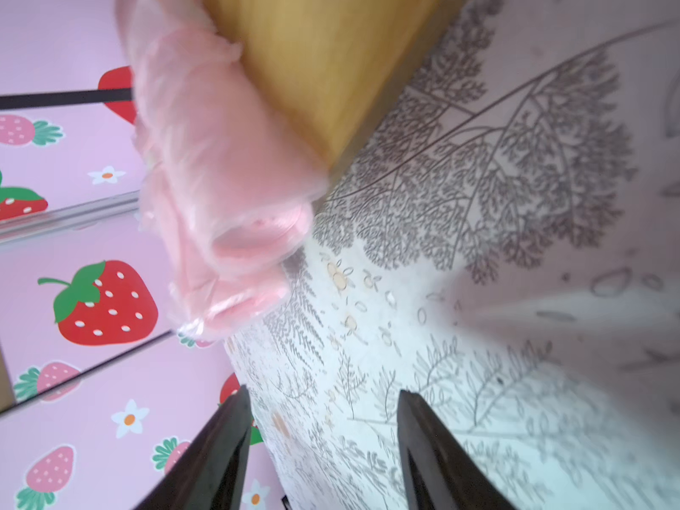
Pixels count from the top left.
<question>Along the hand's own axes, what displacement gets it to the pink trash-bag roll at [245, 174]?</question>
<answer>left 2.9 cm, up 6.4 cm, forward 4.3 cm</answer>
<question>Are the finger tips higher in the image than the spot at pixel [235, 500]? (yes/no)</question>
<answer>yes</answer>
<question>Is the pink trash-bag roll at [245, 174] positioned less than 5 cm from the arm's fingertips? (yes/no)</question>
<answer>no</answer>
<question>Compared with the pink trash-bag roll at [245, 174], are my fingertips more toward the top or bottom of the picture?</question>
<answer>bottom</answer>
